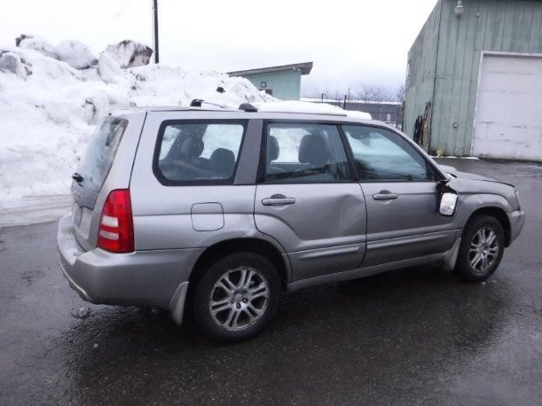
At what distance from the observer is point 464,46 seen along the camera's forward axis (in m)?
16.1

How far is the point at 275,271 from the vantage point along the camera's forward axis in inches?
141

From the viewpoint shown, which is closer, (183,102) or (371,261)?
(371,261)

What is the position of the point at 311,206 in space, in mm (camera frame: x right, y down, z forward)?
(308, 30, 3649)

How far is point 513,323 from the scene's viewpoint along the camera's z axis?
3920 mm

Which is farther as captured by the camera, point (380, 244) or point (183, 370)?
point (380, 244)

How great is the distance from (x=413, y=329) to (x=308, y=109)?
6.39 ft

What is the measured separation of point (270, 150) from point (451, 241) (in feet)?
6.81

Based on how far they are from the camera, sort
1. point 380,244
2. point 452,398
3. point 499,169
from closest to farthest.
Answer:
point 452,398
point 380,244
point 499,169

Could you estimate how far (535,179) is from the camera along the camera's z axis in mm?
12796

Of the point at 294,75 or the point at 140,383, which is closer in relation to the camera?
the point at 140,383

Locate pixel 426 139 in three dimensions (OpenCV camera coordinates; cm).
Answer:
(562, -229, 1744)

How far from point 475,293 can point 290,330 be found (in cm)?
193

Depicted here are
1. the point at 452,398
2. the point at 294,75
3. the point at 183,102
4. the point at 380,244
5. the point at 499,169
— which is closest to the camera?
the point at 452,398

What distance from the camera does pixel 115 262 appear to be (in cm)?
306

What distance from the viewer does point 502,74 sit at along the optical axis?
16.1 meters

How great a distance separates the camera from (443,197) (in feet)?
14.2

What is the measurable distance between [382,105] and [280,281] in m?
66.1

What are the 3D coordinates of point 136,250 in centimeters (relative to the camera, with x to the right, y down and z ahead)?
(-86, 30, 309)

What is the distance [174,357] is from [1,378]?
1.06 metres

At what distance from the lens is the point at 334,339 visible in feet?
11.9

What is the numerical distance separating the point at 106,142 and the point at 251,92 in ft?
63.5

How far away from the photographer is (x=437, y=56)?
16350 mm
